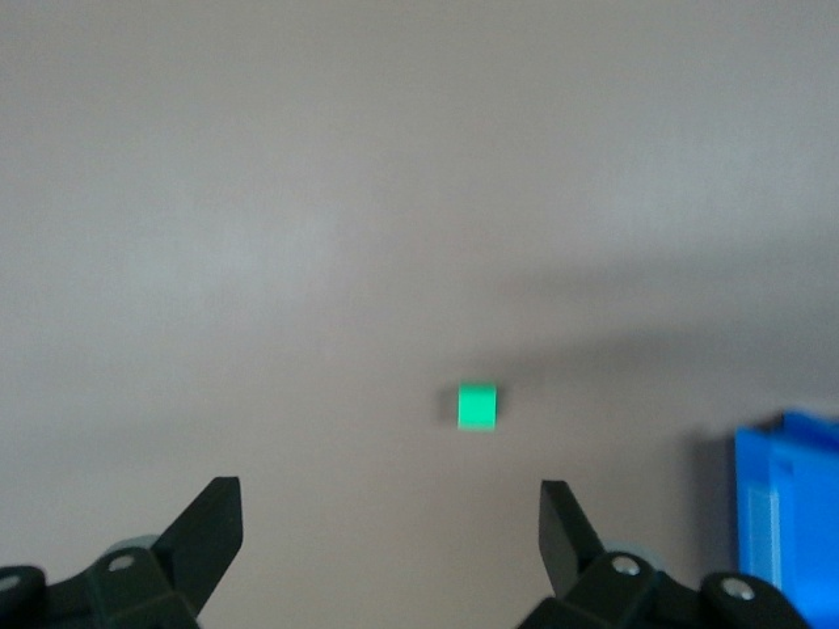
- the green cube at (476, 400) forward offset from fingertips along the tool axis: 32.0 centimeters.
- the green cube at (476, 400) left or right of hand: Right.
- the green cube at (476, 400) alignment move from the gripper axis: Right: 6.0 centimeters, then down: 4.3 centimeters.
